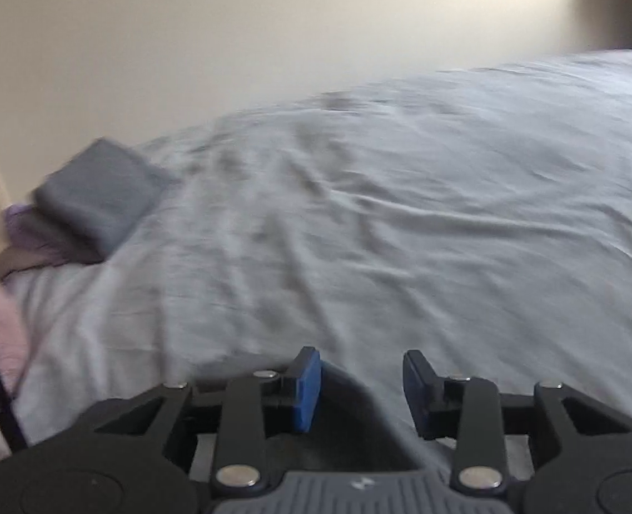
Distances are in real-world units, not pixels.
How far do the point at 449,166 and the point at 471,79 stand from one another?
0.453m

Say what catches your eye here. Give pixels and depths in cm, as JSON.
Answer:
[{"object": "bed sheet", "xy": [467, 200], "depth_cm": 37.8}]

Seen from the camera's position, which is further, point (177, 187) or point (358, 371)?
point (177, 187)

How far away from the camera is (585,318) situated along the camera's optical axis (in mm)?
228

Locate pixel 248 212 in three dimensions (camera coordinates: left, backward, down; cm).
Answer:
(7.3, -44.0, -4.7)

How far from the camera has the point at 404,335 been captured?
25.5 centimetres

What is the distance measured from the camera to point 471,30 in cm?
139.0

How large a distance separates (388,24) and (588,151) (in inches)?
45.19

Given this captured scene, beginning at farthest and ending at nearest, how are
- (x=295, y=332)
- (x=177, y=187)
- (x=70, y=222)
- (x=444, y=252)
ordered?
(x=177, y=187)
(x=70, y=222)
(x=444, y=252)
(x=295, y=332)

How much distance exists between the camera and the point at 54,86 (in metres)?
1.091

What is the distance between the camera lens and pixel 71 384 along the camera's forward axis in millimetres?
265

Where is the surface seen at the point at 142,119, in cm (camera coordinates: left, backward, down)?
(60.2, -126.9, -46.1)

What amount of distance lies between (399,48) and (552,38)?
0.784 metres

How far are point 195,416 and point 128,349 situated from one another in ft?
0.785

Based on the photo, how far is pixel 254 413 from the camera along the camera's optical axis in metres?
0.079

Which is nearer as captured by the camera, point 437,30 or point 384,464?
point 384,464

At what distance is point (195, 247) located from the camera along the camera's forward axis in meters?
0.397

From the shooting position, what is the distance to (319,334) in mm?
271
